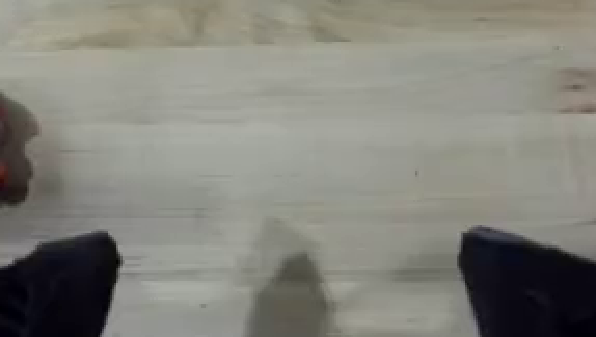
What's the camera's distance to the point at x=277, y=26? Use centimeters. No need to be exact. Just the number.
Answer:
44
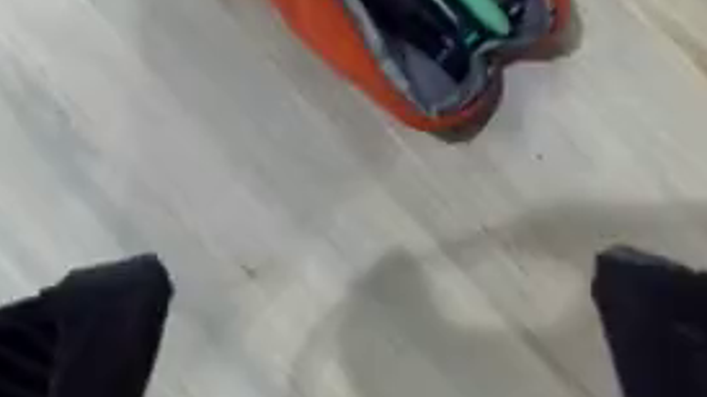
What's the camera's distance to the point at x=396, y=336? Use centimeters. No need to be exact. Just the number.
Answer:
43
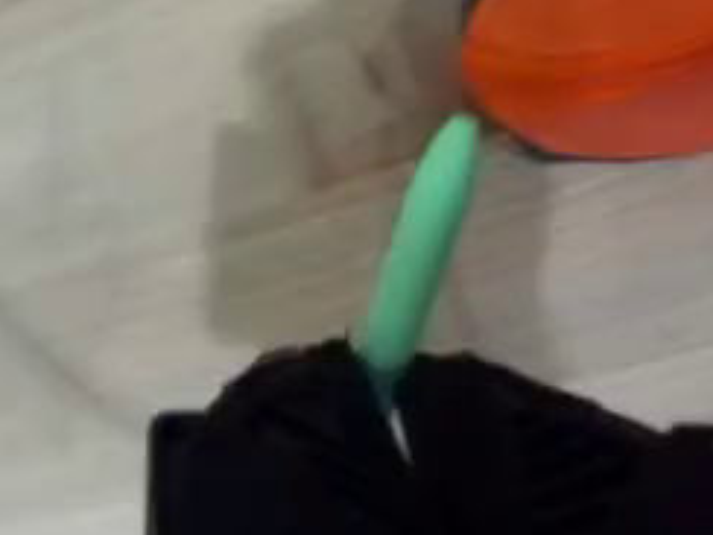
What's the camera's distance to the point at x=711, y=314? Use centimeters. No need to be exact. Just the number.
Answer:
39
